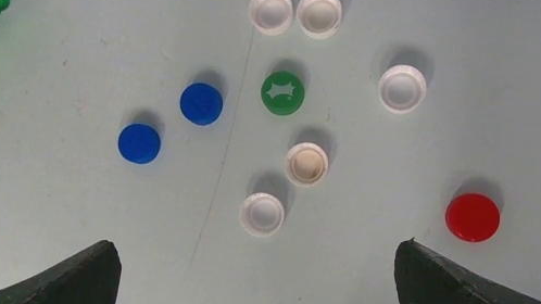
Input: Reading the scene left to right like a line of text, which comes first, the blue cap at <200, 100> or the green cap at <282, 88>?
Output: the blue cap
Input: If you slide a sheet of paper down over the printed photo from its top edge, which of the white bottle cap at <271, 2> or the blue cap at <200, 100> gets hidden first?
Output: the white bottle cap
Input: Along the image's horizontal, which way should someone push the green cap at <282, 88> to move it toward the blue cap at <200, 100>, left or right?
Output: left
